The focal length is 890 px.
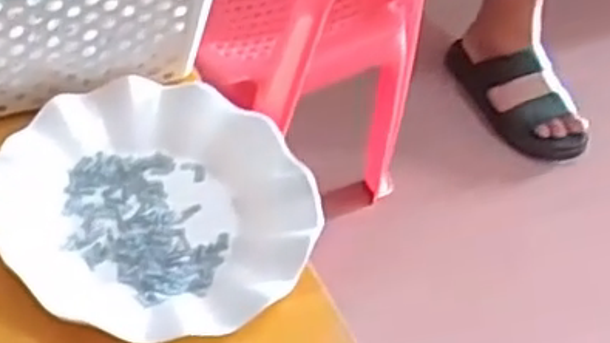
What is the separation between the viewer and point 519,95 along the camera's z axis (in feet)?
4.39

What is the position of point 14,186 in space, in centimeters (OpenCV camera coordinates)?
(-16.8, 0.8, 50.2)

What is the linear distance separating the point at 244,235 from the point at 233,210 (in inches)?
0.78

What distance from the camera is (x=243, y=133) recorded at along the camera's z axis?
56.3 centimetres

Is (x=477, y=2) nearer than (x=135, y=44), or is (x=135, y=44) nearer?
(x=135, y=44)

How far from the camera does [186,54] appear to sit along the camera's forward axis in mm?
578

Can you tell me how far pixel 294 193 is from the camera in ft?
1.76

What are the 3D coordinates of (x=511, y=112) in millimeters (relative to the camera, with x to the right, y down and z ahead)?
(285, -82, 1334)

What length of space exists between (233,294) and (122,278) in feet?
0.21

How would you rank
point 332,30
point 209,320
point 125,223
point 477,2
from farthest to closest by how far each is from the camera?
point 477,2 → point 332,30 → point 125,223 → point 209,320

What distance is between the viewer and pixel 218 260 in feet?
1.69

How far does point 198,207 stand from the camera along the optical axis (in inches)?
21.07

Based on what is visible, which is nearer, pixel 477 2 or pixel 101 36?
pixel 101 36

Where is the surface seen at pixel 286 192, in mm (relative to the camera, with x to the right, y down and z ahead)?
(-12, 13, 539)

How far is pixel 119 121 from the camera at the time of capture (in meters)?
0.55

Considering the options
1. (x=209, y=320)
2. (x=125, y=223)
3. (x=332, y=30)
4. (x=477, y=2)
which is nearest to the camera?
(x=209, y=320)

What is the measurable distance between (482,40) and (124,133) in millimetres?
895

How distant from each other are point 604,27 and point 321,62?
105.8 cm

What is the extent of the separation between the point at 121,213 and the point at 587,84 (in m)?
1.56

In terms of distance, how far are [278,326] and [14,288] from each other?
0.15 metres

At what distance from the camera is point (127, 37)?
21.32 inches

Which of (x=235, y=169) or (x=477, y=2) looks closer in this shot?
(x=235, y=169)

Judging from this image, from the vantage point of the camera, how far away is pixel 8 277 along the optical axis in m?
0.47
